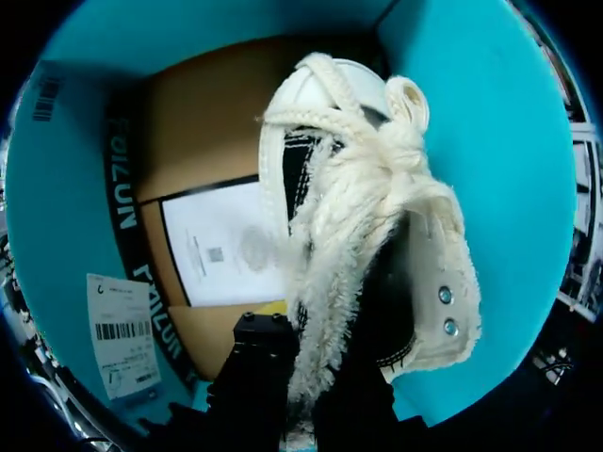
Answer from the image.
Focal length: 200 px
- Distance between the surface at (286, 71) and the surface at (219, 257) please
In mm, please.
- 179 mm
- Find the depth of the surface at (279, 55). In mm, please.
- 133 mm
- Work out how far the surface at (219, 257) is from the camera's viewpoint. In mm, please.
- 170 mm
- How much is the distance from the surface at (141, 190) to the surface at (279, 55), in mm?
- 185 mm
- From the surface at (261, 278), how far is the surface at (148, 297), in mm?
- 123 mm
